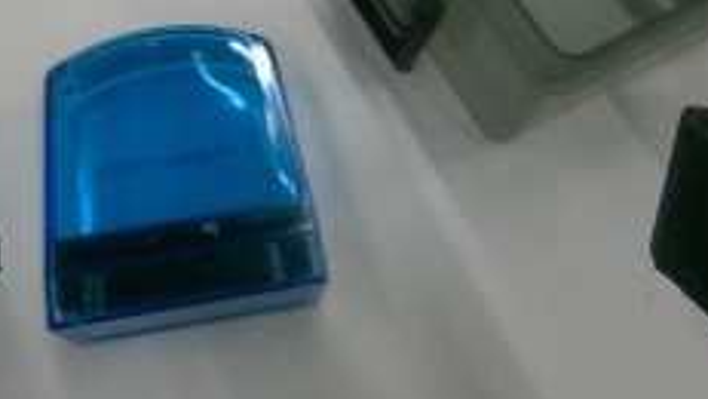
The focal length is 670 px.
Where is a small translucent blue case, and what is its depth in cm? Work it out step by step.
Position in the image: (179, 182)
Opposite edges: (44, 198), (298, 154)
Size in the image = sqrt((298 - 44)**2 + (198 - 154)**2) = 258 px
Physical size ~ 4.8 cm
Distance = focal length * physical size / size in the image = 670 * 4.8 / 258 = 12.5 cm
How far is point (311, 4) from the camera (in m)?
0.163
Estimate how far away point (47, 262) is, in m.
0.120
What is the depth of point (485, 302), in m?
0.137
